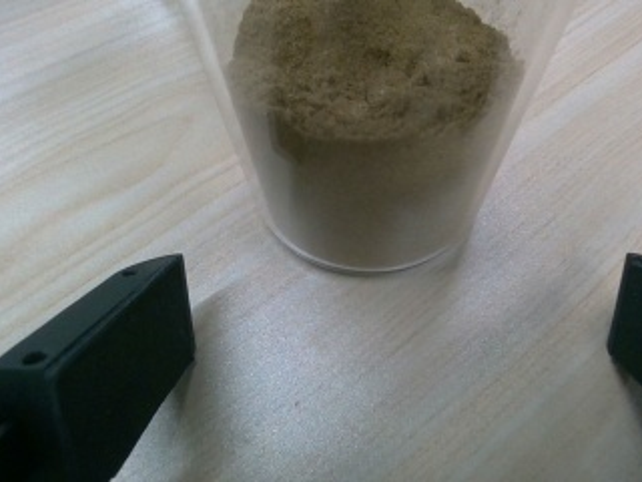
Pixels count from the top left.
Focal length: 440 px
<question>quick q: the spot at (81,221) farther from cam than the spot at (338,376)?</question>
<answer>yep</answer>
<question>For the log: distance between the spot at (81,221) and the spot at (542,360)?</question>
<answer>around 13.7 centimetres</answer>
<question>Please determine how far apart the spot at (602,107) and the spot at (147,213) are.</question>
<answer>around 15.4 centimetres</answer>
